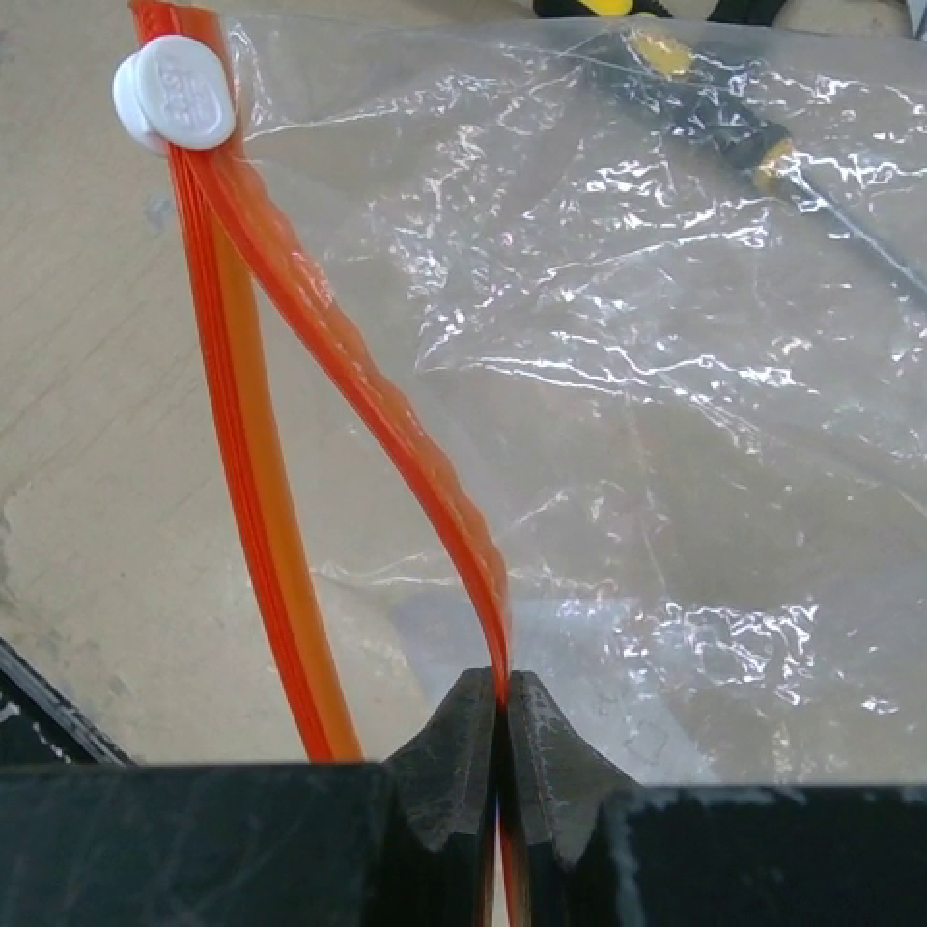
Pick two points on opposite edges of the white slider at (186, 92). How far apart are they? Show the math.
True size ≈ 1.6 cm
Opposite edges: (119, 113), (226, 80)
Apparent size = √((226 − 119)² + (113 − 80)²) = 112 px
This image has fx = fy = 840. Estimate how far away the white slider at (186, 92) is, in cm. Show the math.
Distance from the camera = focal length × true size ÷ apparent size = 840 × 1.6 ÷ 112 = 12.0 cm
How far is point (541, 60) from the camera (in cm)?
29.8
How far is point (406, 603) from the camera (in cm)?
29.3
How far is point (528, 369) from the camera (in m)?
0.289
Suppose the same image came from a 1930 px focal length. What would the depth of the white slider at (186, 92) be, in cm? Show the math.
Distance from the camera = focal length × true size ÷ apparent size = 1930 × 1.6 ÷ 112 = 27.6 cm
